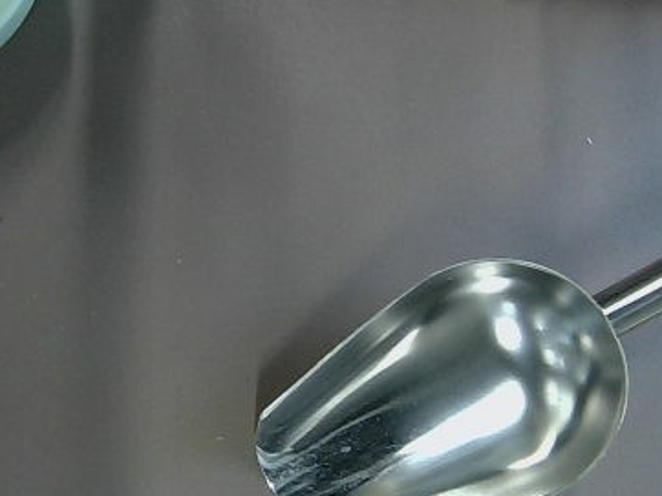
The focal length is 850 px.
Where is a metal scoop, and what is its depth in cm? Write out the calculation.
Location: (472, 398)
Endpoints: (522, 262), (590, 466)
Size in pixels = √((590 - 522)² + (466 - 262)²) = 215 px
Physical size ≈ 8.2 cm
Distance = focal length × physical size / size in pixels = 850 × 8.2 / 215 = 32.4 cm
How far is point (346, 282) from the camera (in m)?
0.361
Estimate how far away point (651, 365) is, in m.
0.364
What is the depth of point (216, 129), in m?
0.360
